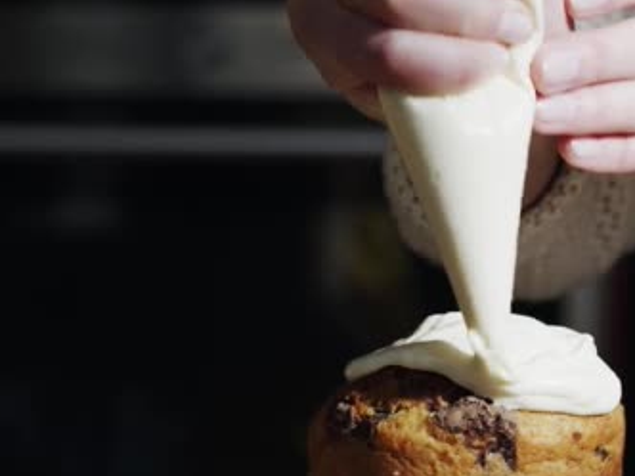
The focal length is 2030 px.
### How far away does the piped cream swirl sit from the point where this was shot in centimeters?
62.9 cm

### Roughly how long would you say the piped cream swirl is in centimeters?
8.3 cm

